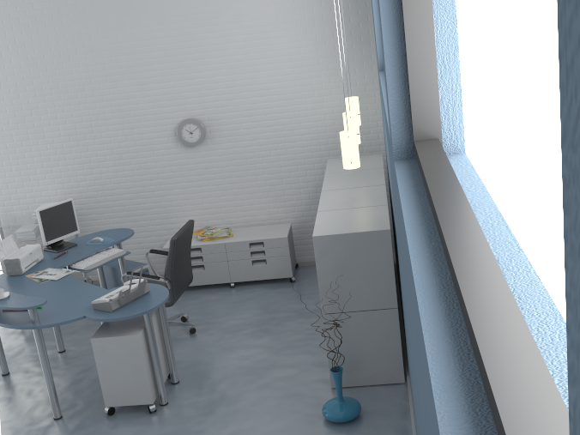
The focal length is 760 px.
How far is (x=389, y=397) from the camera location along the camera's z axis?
204 inches

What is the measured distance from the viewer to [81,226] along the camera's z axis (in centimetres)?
798

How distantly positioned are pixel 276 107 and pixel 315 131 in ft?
1.46

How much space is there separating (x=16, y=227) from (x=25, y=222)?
517 millimetres

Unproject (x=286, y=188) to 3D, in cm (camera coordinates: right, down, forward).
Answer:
(-4, -29, 765)

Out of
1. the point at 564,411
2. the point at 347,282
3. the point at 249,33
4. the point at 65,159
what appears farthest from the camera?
the point at 65,159

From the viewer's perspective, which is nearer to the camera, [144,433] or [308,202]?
[144,433]

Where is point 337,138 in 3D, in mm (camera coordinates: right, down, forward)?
(468, -776, 7453)

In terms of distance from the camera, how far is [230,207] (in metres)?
7.77

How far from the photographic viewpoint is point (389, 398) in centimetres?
518

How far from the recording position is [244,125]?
750 cm

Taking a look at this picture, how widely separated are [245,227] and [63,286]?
89.6 inches

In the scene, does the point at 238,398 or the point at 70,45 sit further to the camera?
the point at 70,45

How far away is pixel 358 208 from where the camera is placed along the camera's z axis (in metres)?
5.58

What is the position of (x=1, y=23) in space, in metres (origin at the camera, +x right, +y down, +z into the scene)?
(-2.79, -1.88, 7.43)

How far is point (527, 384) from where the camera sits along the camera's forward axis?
3.94 feet

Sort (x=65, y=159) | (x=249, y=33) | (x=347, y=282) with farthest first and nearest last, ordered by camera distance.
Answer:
(x=65, y=159) → (x=249, y=33) → (x=347, y=282)

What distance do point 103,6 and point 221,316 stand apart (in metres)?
3.15

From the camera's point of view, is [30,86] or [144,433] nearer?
[144,433]

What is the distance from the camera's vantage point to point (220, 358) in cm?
610

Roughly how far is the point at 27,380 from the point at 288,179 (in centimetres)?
305

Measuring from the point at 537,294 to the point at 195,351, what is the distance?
15.8 feet

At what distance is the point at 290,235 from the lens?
7.55 meters
